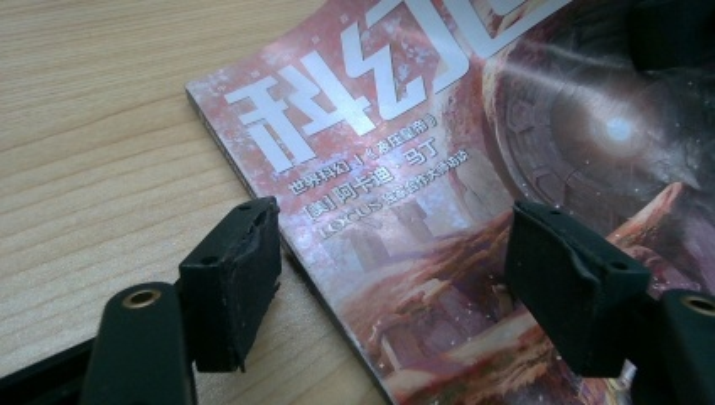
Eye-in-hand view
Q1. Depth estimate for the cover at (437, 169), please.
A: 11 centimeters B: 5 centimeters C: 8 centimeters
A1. A: 11 centimeters

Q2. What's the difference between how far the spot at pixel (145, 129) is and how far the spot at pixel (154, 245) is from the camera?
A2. 2 centimeters.

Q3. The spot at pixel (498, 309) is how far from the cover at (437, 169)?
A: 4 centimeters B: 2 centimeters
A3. A: 4 centimeters

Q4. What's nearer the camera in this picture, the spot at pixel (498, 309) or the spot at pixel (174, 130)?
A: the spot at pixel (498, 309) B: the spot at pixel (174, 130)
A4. A: the spot at pixel (498, 309)

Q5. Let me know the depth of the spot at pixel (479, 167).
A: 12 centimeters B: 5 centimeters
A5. A: 12 centimeters

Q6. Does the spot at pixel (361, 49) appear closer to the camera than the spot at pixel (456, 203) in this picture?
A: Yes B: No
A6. B: No

